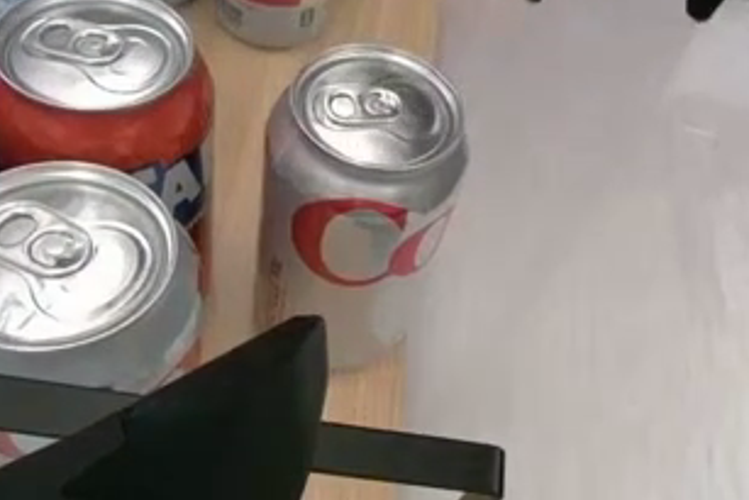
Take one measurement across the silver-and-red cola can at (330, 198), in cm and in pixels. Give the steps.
Real size: about 5.8 cm
Edge pixels: (265, 181), (446, 230)
Size in the image = sqrt((446 - 265)^2 + (230 - 181)^2) = 188 px
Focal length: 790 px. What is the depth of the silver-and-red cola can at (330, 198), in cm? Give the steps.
Depth = focal length * real size / size in the image = 790 * 5.8 / 188 = 24.4 cm
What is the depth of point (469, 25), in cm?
55.0
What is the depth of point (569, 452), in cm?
37.3
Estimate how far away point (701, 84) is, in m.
0.590
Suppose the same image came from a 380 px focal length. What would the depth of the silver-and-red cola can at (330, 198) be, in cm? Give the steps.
Depth = focal length * real size / size in the image = 380 * 5.8 / 188 = 11.7 cm
